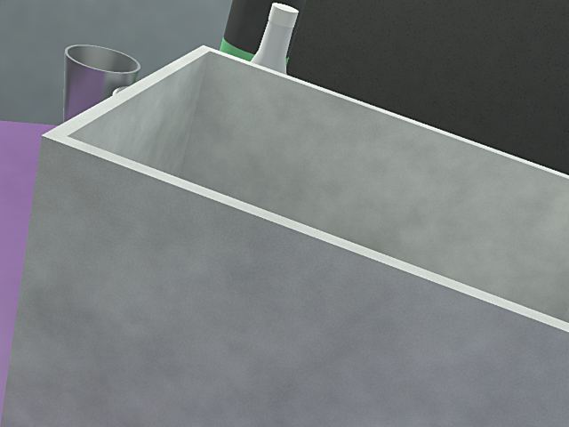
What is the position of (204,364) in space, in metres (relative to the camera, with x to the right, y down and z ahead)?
(-0.045, 0.085, 0.396)

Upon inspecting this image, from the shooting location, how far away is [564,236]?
0.580 m

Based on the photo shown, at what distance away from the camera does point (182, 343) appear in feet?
1.291

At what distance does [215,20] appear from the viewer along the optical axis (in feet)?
4.137

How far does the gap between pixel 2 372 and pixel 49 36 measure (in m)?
0.784

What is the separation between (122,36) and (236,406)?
3.075 ft

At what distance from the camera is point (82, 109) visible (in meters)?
0.807

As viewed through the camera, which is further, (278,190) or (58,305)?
(278,190)

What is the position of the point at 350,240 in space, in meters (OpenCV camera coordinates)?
(0.059, 0.024, 0.624)

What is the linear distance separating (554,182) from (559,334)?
25.3 centimetres

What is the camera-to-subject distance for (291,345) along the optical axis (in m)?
0.378

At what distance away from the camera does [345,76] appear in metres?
3.924

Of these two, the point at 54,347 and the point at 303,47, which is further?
the point at 303,47

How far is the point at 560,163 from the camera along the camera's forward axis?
382.9cm

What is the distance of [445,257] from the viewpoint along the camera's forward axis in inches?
24.05

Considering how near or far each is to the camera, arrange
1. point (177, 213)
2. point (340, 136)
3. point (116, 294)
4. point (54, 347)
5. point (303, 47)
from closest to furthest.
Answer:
point (177, 213)
point (116, 294)
point (54, 347)
point (340, 136)
point (303, 47)

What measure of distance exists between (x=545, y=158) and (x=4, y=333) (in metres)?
3.707

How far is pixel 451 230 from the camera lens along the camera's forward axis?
0.600 m

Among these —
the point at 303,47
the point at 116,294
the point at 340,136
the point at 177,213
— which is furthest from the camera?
the point at 303,47

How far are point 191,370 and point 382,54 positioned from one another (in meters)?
3.608

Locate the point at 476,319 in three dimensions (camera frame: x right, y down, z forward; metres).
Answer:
(0.095, 0.053, 0.348)

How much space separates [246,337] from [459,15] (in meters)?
3.580
